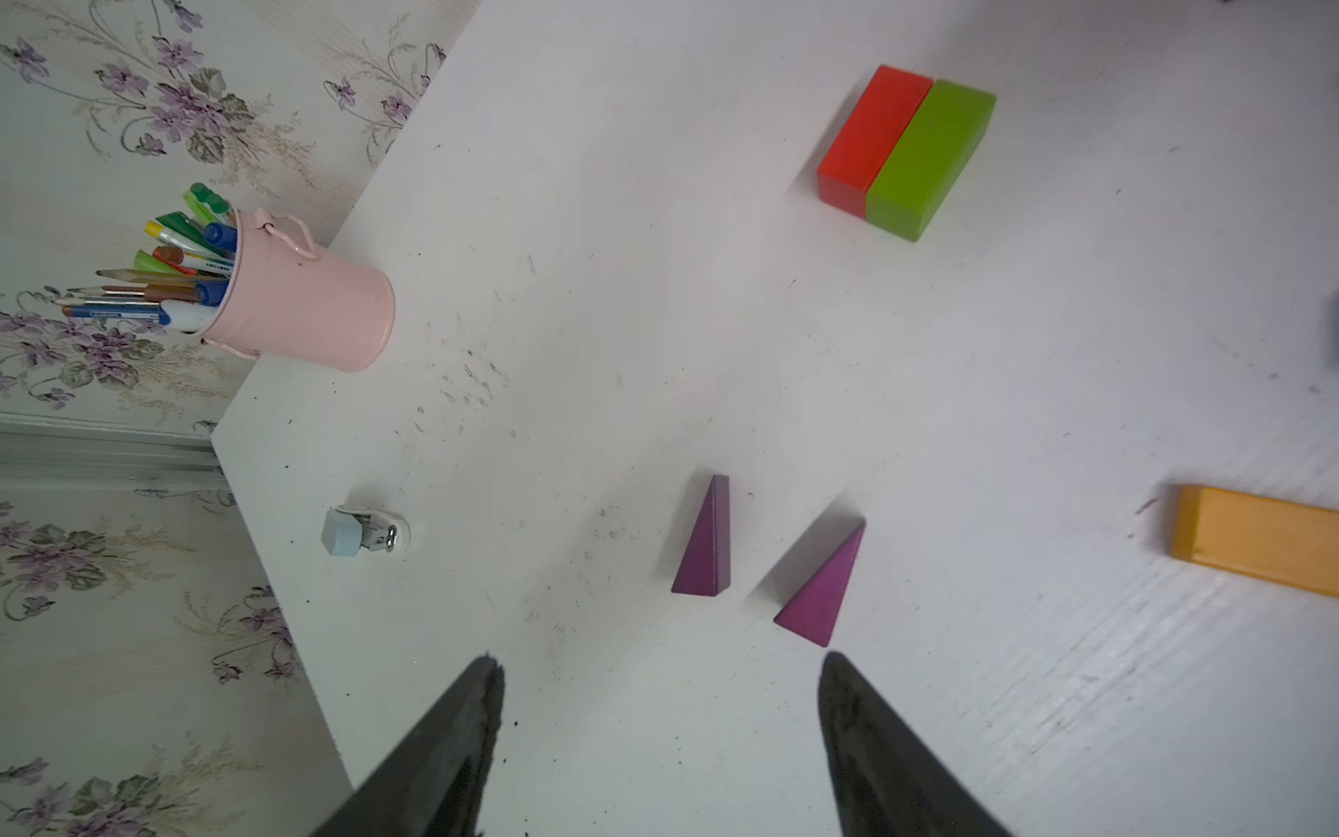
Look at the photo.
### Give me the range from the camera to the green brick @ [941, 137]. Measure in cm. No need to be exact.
23

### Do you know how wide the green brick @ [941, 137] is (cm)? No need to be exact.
3

